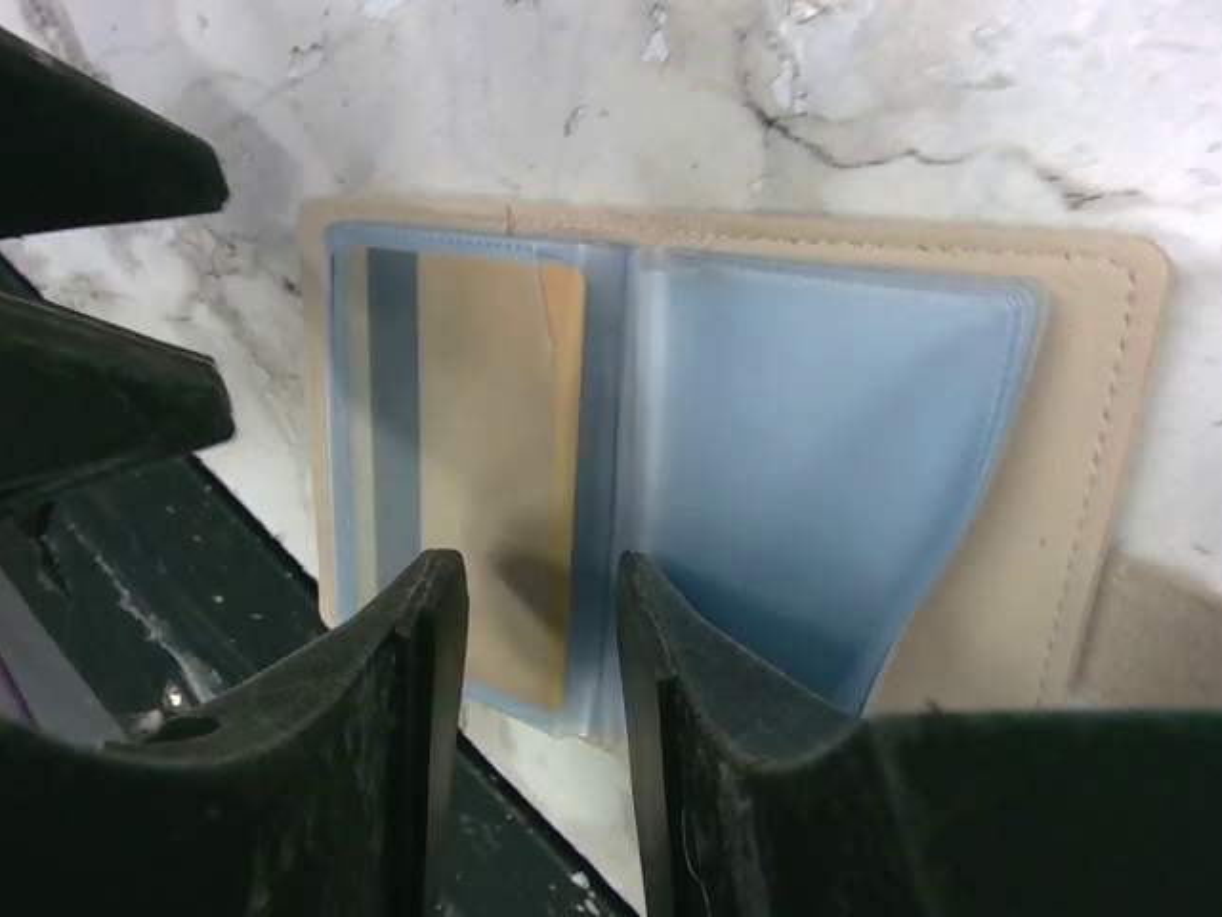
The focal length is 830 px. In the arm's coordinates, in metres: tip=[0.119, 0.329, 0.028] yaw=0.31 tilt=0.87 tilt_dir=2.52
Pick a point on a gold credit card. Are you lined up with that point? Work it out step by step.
Gold credit card: pixel (489, 440)
Going straight down, the gripper lands at: (566, 555)
Offset right in the image ≈ -0.016 m
Offset up in the image ≈ 0.021 m
Image right, in the arm's axes = (cos(yaw), sin(yaw)) = (cos(0.31), sin(0.31)) = (0.952, 0.305)
Image up, in the arm's axes = (-sin(yaw), cos(yaw)) = (-0.305, 0.952)
Move = offset right * image right + offset up * image up = -0.016 * (0.952, 0.305) + 0.021 * (-0.305, 0.952) = (-0.022, 0.015) m
Goal = tip + move = (0.119, 0.329) + (-0.022, 0.015) = (0.097, 0.344) m
Distance to move = sqrt((-0.022)^2 + 0.015^2) = 0.027 m
Lined up (within 0.02 m)? 0.027 >= 0.02, so no
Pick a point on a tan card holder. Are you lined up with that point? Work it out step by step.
Tan card holder: pixel (1100, 440)
Going straight down, the gripper lands at: (566, 555)
Offset right in the image ≈ 0.082 m
Offset up in the image ≈ 0.029 m
Image right, in the arm's axes = (cos(yaw), sin(yaw)) = (cos(0.31), sin(0.31)) = (0.952, 0.305)
Image up, in the arm's axes = (-sin(yaw), cos(yaw)) = (-0.305, 0.952)
Move = offset right * image right + offset up * image up = 0.082 * (0.952, 0.305) + 0.029 * (-0.305, 0.952) = (0.069, 0.053) m
Goal = tip + move = (0.119, 0.329) + (0.069, 0.053) = (0.188, 0.382) m
Distance to move = sqrt(0.069^2 + 0.053^2) = 0.087 m
Lined up (within 0.02 m)? 0.087 >= 0.02, so no
